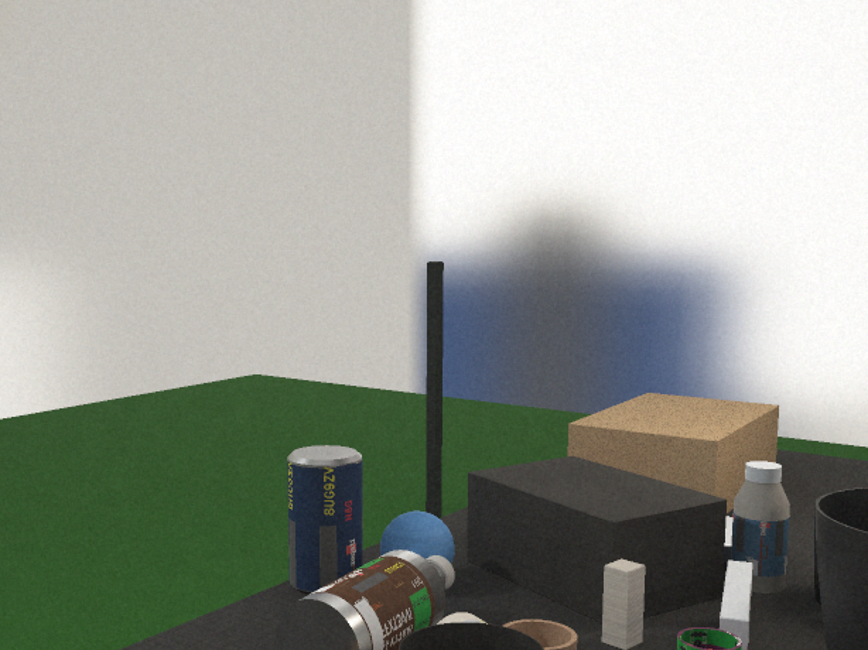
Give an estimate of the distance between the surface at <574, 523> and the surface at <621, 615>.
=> 3.8 inches
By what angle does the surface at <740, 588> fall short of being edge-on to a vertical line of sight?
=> 90 deg
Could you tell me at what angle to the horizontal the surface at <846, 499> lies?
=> 86 deg
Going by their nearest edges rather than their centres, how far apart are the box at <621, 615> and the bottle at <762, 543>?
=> 6.6 inches
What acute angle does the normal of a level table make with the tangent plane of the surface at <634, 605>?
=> 0 deg
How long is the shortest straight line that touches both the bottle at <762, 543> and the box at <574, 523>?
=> 1.2 inches
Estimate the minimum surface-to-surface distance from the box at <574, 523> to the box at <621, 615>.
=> 0.6 inches
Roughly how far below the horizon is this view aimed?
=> 6 deg
